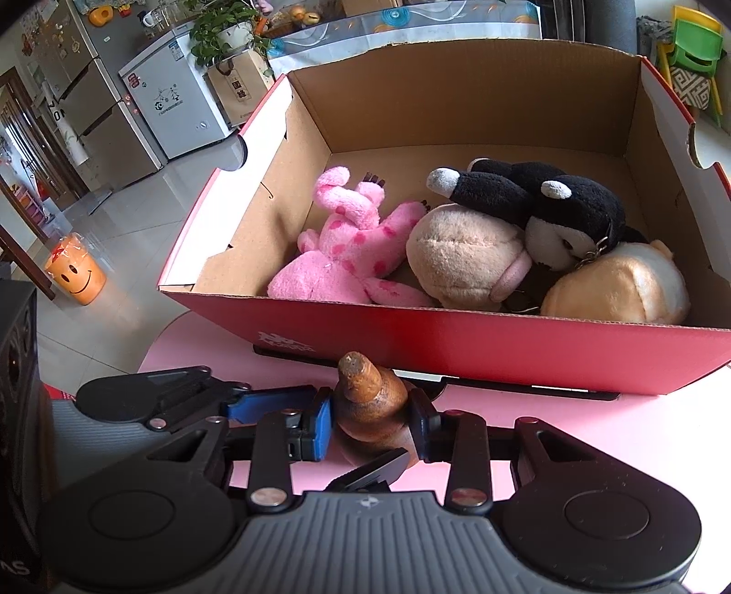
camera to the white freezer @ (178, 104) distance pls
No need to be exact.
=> 131 centimeters
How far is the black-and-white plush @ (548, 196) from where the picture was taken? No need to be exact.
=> 15 centimeters
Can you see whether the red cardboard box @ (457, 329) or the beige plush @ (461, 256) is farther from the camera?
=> the beige plush
